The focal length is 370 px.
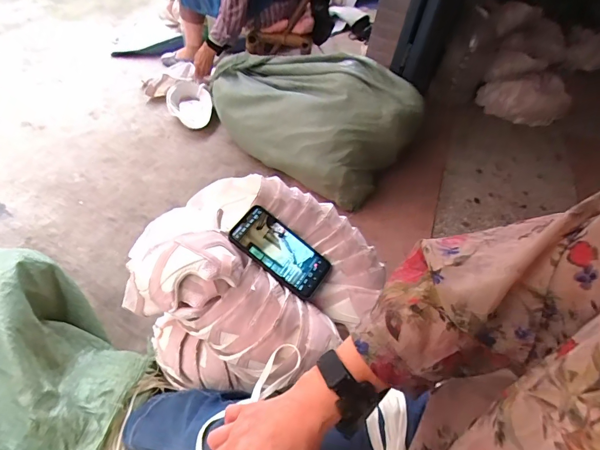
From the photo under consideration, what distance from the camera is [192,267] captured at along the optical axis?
50.3 cm

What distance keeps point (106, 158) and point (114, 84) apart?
567 mm

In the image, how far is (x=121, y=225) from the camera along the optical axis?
117.1 centimetres

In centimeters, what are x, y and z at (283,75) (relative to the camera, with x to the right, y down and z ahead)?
(-5.9, -53.2, 129.8)

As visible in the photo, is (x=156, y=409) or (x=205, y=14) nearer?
(x=156, y=409)

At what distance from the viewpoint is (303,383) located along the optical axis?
34.7cm

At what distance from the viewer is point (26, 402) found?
622mm

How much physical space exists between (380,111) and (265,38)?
85.5 cm

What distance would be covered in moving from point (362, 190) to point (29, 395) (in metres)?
0.985

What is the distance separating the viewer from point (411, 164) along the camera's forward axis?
1330 millimetres

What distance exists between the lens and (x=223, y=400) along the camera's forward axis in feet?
1.545

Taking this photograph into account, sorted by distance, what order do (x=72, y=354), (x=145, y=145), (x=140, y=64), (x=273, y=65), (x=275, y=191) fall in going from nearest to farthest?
(x=275, y=191), (x=72, y=354), (x=273, y=65), (x=145, y=145), (x=140, y=64)

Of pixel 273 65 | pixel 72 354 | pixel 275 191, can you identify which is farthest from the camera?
pixel 273 65

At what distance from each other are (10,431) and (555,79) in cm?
242.2

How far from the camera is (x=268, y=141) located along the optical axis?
4.222 feet

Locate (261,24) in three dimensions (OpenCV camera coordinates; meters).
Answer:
(-0.172, -0.893, 1.627)

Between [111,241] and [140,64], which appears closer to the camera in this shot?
[111,241]

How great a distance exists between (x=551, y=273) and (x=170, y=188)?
48.36 inches

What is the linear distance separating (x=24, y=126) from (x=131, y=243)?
2.861 ft

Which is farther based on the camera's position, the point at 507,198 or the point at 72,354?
the point at 507,198

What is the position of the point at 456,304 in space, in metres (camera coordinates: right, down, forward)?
(0.127, 0.065, 0.298)

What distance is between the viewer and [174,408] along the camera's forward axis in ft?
1.798

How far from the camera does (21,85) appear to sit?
1797mm
